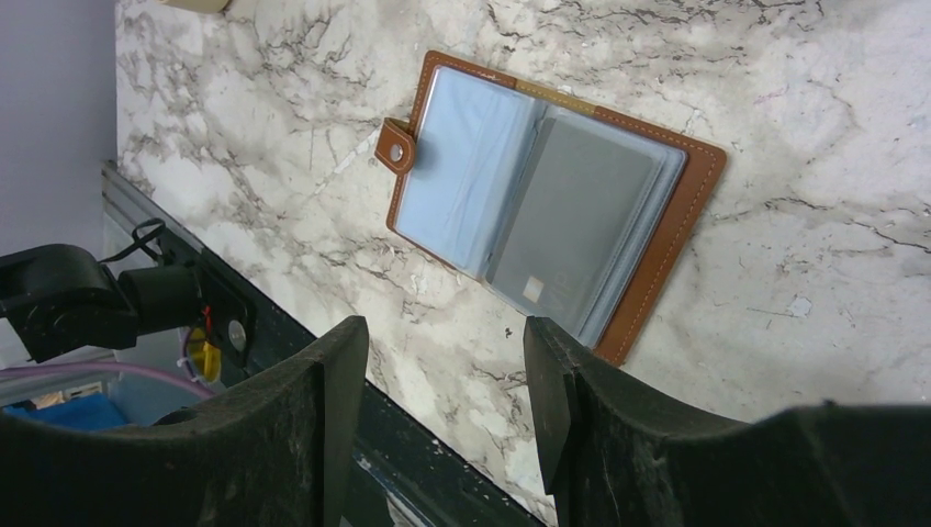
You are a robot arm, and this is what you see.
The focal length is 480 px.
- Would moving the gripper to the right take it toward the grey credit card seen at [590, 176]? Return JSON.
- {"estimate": true}
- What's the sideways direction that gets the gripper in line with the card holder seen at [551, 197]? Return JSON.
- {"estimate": "right"}
